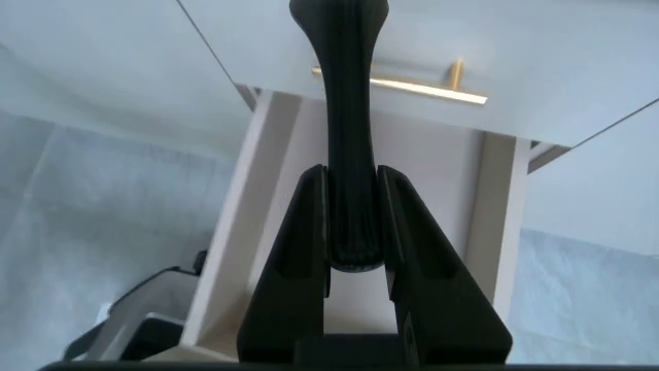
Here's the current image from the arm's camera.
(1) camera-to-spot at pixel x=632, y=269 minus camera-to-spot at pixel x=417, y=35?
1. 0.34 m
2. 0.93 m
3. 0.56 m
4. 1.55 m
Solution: 3
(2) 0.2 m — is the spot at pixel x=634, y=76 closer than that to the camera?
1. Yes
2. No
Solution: 2
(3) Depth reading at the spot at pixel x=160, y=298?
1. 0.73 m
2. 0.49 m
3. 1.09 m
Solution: 1
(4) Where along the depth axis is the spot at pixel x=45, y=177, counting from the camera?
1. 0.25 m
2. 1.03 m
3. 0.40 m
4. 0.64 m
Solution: 2
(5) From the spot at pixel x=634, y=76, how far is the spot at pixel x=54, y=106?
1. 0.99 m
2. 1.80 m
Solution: 1
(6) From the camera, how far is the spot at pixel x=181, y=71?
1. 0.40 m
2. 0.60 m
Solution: 1
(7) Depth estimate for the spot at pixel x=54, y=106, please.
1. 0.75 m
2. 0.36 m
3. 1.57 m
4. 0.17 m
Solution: 1
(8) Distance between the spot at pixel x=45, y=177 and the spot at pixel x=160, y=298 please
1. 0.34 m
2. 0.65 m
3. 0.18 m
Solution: 2
